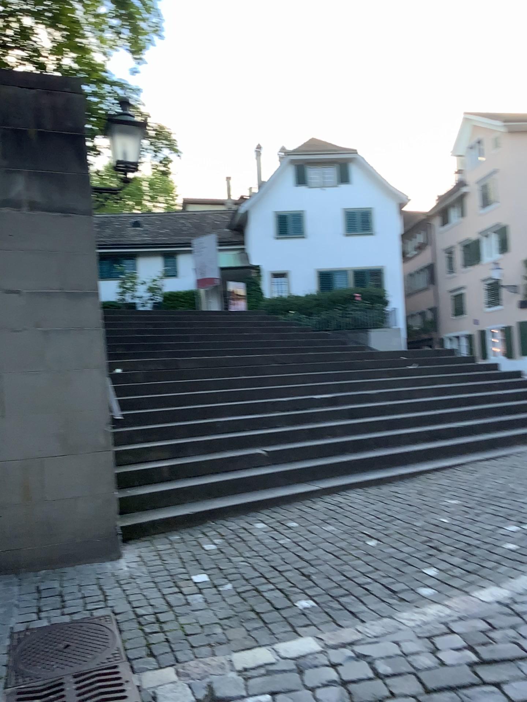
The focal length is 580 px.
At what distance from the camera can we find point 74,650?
9.11ft

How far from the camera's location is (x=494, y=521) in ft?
13.8

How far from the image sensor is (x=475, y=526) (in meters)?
4.18

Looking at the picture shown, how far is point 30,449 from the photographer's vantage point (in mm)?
3982

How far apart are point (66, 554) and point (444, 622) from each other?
2481mm

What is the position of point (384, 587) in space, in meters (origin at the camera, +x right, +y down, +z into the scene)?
(0.71, 1.42, 3.39)

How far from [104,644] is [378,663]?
1306 mm

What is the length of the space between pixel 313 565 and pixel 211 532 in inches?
38.5

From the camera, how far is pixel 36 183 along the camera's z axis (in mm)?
4160

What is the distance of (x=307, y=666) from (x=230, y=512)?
226 centimetres

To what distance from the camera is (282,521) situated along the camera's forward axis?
4.57m

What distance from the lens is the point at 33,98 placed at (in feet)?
13.7

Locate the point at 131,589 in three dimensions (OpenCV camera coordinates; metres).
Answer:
(-0.78, 1.47, 3.48)

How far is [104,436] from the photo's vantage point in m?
4.15

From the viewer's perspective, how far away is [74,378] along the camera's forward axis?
4125 mm

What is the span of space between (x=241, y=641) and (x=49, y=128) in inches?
142

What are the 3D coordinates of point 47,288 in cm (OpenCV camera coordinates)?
(-152, -39, 412)
